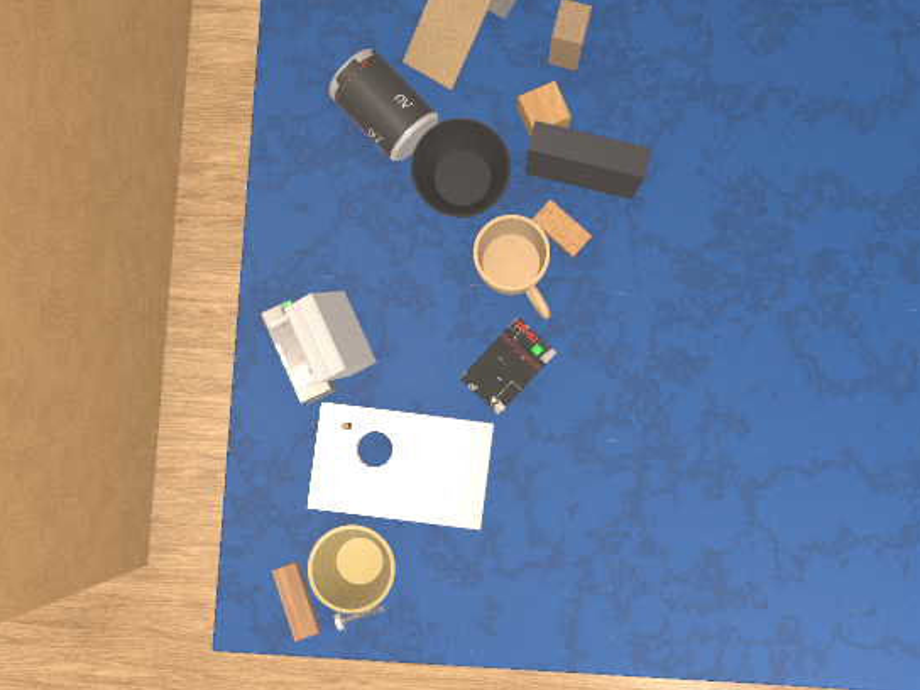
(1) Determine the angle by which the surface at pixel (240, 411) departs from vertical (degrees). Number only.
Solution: 89
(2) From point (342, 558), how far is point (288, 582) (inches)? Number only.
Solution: 2.6
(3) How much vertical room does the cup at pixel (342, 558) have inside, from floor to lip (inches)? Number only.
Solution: 2.5
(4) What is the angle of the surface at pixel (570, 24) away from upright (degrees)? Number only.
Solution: 90
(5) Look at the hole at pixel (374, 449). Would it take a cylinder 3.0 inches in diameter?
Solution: no
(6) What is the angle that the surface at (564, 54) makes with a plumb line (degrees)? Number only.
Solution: 0
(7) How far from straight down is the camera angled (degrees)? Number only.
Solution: 5
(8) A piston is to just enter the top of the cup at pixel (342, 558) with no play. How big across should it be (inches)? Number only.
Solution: 3.4
